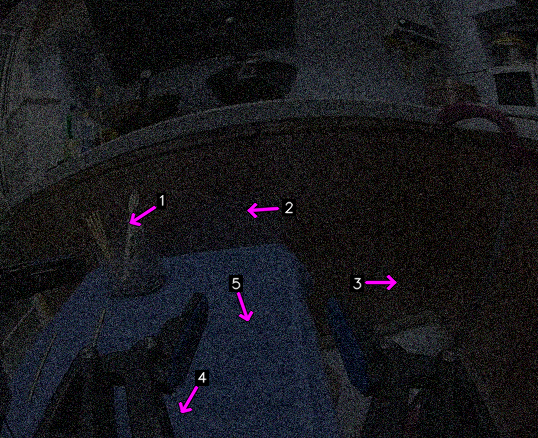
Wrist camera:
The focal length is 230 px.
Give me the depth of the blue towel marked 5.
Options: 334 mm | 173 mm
334 mm
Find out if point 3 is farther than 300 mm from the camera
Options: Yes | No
Yes
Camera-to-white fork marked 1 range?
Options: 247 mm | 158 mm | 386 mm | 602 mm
386 mm
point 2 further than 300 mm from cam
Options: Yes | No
Yes
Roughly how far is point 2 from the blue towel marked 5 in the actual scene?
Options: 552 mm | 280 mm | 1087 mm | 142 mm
280 mm
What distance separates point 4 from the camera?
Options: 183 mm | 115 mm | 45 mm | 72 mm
183 mm
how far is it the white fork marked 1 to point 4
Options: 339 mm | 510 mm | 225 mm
339 mm
